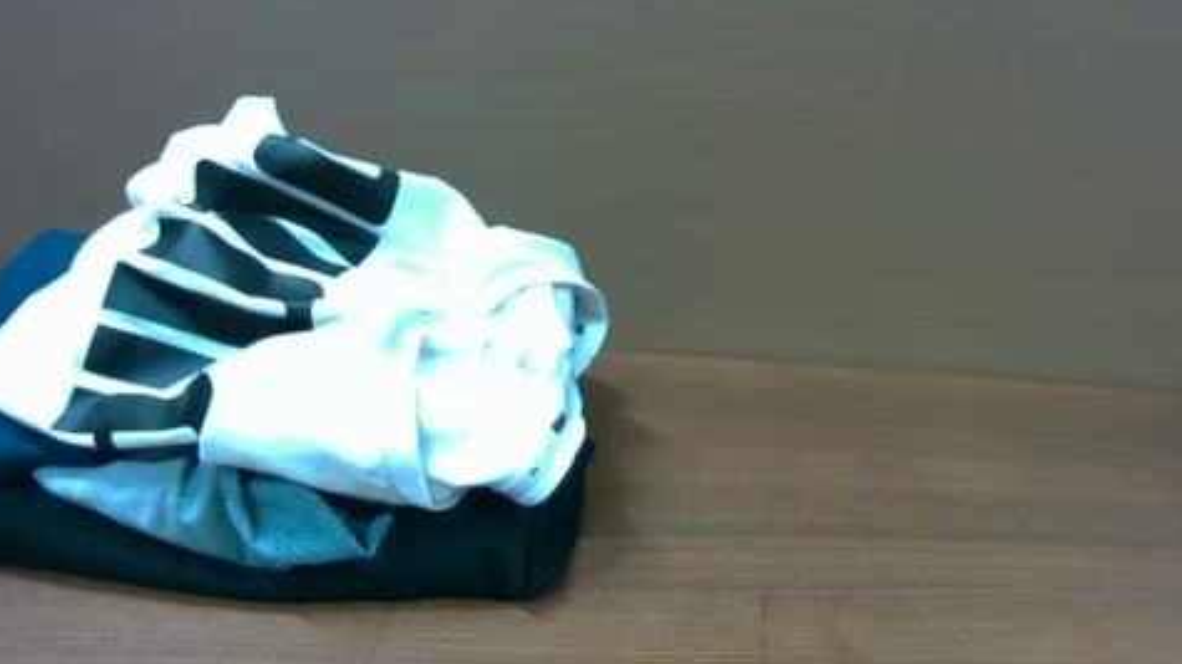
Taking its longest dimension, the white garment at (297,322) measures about 0.234 m.
